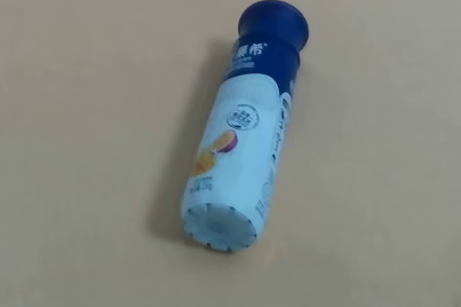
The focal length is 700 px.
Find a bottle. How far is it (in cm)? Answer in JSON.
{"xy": [225, 202], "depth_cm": 38.0}
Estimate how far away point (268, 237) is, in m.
0.426
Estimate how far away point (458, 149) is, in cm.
46.4
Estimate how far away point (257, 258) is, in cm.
41.8
